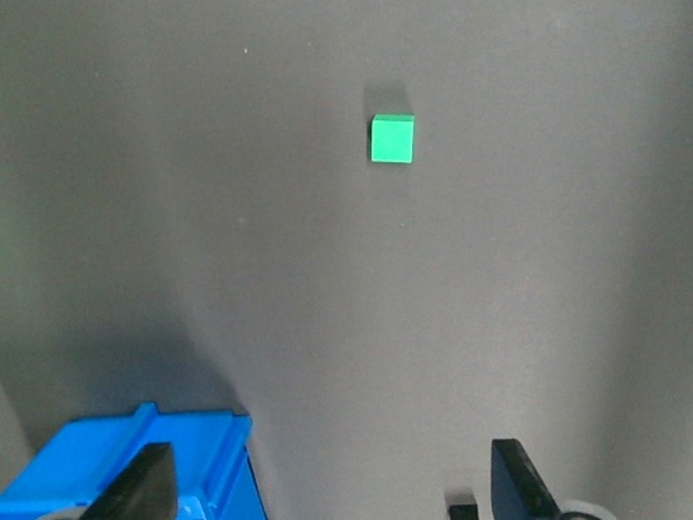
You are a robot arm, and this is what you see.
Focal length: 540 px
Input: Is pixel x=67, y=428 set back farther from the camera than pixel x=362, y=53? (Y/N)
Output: Y
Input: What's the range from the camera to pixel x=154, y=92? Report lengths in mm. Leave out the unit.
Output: 510
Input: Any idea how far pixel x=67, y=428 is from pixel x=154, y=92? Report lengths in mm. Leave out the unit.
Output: 427
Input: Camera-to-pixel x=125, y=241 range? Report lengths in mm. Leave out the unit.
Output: 579
